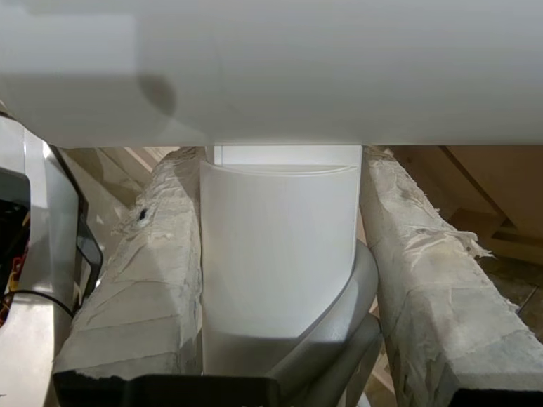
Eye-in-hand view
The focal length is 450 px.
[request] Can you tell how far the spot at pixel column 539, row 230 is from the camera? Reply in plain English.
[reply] From the lens, the spot at pixel column 539, row 230 is about 724 millimeters away.
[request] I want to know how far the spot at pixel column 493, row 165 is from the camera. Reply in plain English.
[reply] The distance from the camera to the spot at pixel column 493, row 165 is 684 millimeters.
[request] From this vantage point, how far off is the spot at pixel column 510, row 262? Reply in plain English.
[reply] From where the picture was taken, the spot at pixel column 510, row 262 is about 897 millimeters away.
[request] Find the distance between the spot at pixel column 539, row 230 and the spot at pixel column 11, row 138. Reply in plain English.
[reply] Straight-line distance, the spot at pixel column 539, row 230 to the spot at pixel column 11, row 138: 882 millimeters.
